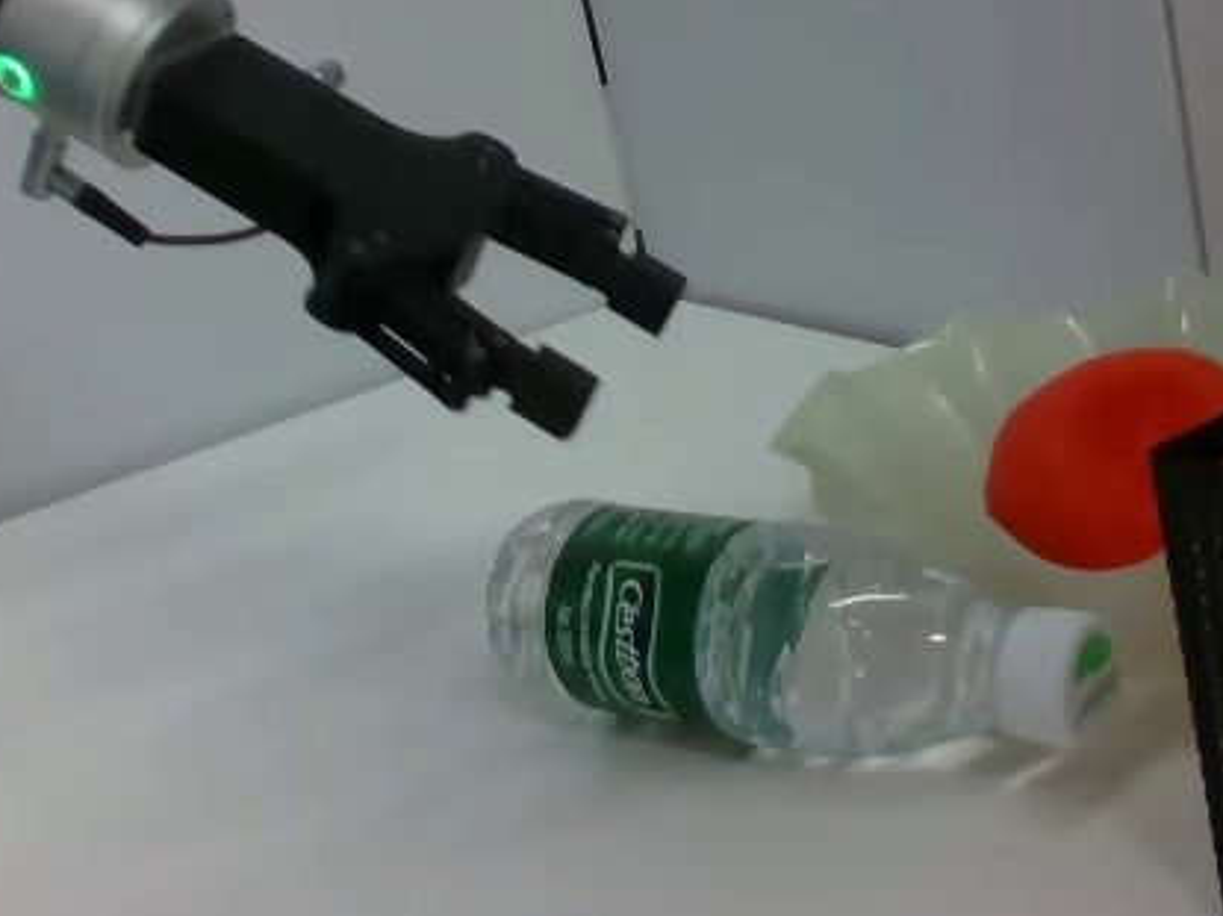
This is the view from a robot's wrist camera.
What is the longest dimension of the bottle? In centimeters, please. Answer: 18.0
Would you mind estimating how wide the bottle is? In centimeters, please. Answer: 6.2
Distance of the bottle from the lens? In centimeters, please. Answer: 45.8
